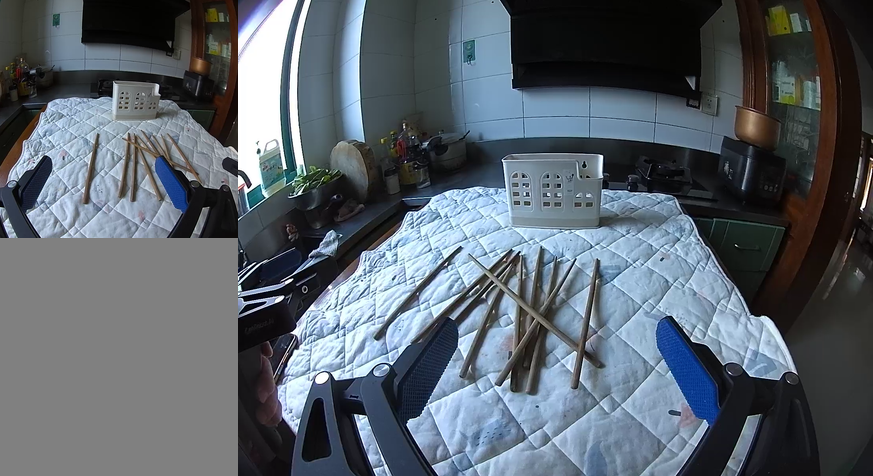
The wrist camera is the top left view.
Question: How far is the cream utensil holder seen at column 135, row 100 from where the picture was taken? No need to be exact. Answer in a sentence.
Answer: The cream utensil holder seen at column 135, row 100 appears at a camera distance of 48 centimetres.

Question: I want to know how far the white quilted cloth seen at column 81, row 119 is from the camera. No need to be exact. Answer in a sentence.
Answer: The z-distance from the camera to the white quilted cloth seen at column 81, row 119 is 49 centimetres.

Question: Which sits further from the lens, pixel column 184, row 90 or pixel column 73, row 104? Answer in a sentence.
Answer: Depth comparison of pixel column 73, row 104 and pixel column 184, row 90: the farther is pixel column 184, row 90.

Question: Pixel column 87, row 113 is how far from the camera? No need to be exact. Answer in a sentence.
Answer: Pixel column 87, row 113 sits 53 centimetres from the camera.

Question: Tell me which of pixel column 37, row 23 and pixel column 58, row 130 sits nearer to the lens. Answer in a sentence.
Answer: In the comparison between pixel column 37, row 23 and pixel column 58, row 130, the closer to the camera is pixel column 58, row 130.

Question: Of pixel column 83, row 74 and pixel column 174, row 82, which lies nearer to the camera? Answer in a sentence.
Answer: Depth-wise, of pixel column 83, row 74 and pixel column 174, row 82, the nearer is pixel column 83, row 74.

